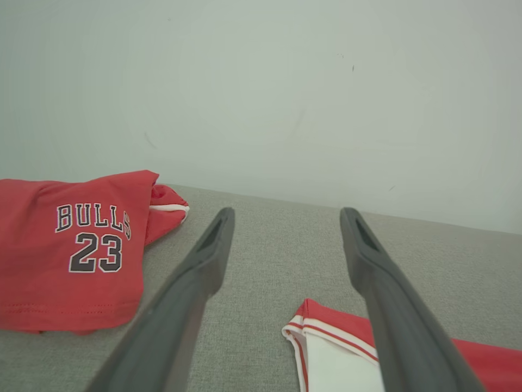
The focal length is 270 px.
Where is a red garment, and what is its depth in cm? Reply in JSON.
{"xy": [41, 241], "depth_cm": 18.8}
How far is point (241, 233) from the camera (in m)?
0.356
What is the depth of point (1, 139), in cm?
57.3
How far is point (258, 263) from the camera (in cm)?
30.9
